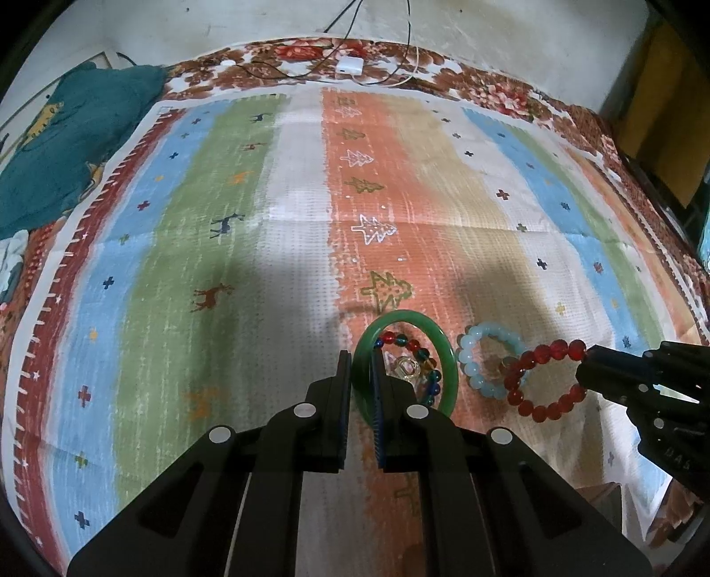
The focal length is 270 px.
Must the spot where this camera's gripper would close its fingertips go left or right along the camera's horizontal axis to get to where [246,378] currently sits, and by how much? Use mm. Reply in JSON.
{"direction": "left", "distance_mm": 77}

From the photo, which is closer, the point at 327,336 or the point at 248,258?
the point at 327,336

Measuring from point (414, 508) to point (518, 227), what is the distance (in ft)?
1.04

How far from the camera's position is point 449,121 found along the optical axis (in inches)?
17.29

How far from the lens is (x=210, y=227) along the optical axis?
233mm

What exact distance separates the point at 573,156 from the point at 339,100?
0.67 metres

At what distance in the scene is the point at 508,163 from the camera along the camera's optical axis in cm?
38.3

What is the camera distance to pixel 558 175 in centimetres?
41.4

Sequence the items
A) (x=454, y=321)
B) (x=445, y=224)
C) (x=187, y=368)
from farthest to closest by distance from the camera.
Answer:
(x=445, y=224) → (x=454, y=321) → (x=187, y=368)

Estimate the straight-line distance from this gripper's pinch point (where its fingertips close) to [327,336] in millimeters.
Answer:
67

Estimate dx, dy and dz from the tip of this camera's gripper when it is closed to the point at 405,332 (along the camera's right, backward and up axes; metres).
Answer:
(0.034, -0.072, 0.005)

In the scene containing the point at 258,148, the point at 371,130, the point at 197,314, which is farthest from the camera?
the point at 371,130

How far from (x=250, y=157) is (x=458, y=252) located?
10.83 inches

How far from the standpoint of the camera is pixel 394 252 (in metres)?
0.24

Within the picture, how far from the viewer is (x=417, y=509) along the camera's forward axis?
0.441 ft

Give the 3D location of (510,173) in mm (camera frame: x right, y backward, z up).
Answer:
(246, -366, 196)

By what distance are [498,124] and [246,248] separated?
24.37 inches

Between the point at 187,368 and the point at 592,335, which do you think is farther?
the point at 592,335

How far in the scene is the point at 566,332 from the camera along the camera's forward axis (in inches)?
8.67

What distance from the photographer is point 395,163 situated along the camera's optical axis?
325 mm

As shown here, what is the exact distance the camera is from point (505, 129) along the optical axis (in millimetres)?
487

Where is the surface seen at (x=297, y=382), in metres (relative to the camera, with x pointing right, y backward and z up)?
(-0.042, -0.172, -0.059)

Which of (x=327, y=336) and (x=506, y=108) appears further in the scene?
(x=506, y=108)

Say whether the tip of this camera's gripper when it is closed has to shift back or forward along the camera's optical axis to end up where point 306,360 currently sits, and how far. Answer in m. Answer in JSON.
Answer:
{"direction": "forward", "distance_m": 0.051}

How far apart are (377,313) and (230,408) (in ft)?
0.42

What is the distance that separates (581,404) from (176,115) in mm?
779

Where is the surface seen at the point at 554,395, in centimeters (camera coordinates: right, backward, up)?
(17.3, -18.4, -9.0)
